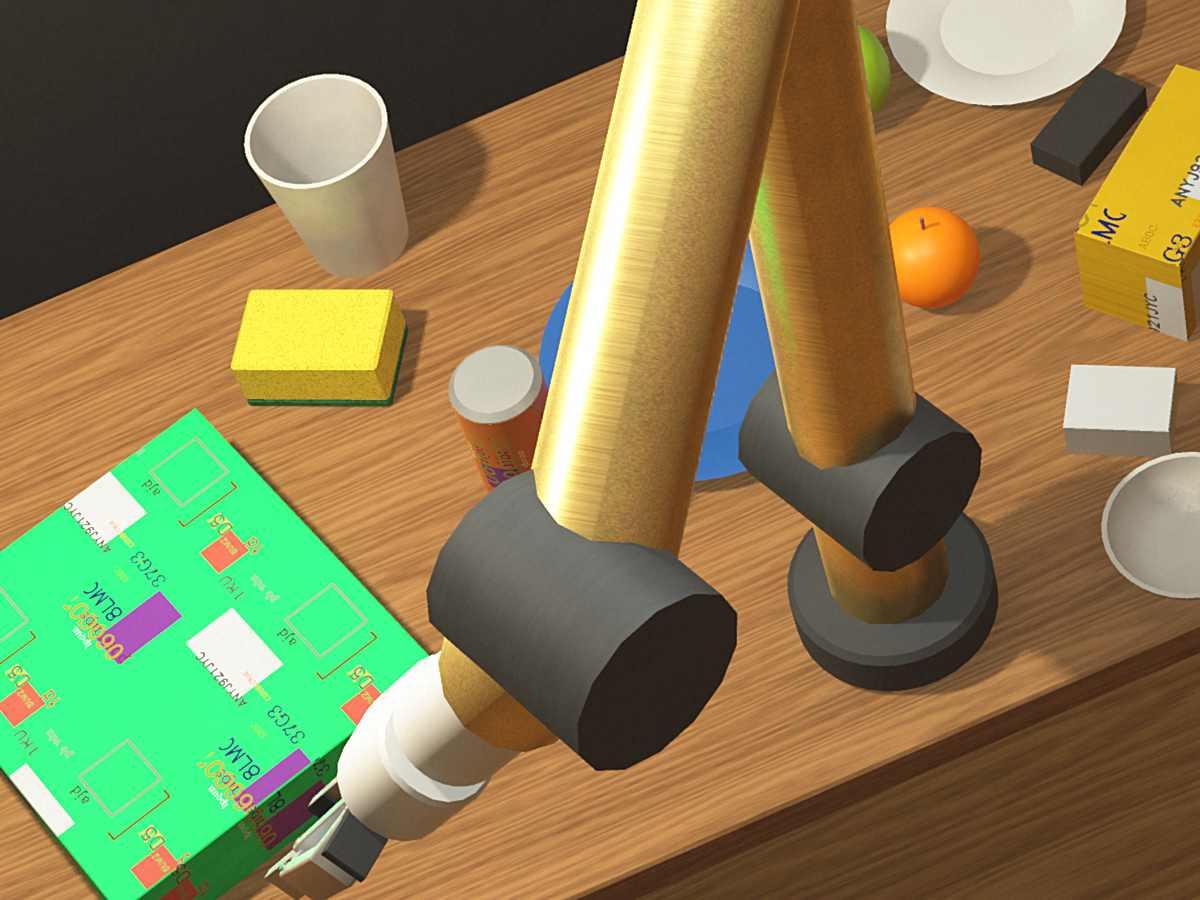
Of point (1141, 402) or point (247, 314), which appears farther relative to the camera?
point (247, 314)

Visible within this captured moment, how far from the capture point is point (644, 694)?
1.373m

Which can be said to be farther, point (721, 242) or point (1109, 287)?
point (1109, 287)

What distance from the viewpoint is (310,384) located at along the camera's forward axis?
2066mm

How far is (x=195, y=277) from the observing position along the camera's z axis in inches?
85.20

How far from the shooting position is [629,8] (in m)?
2.338

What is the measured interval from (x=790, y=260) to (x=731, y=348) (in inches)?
16.35

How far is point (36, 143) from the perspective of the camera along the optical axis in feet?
7.339

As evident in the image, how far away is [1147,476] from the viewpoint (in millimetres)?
1913

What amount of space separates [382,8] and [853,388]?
666mm

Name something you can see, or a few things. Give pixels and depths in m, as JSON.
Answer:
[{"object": "block", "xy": [1121, 410], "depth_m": 1.935}, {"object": "box", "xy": [1150, 219], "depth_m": 1.949}]

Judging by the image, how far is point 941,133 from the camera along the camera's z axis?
210.9cm

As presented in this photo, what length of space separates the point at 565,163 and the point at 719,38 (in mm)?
746

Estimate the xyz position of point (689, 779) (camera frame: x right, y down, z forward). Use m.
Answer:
(0.049, 0.180, 1.887)

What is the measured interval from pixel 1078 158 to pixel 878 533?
387 mm

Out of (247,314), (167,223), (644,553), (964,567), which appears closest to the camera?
(644,553)

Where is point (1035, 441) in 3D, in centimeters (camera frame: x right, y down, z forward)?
(24.8, -0.5, 196.7)

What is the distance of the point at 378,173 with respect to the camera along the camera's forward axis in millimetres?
2067
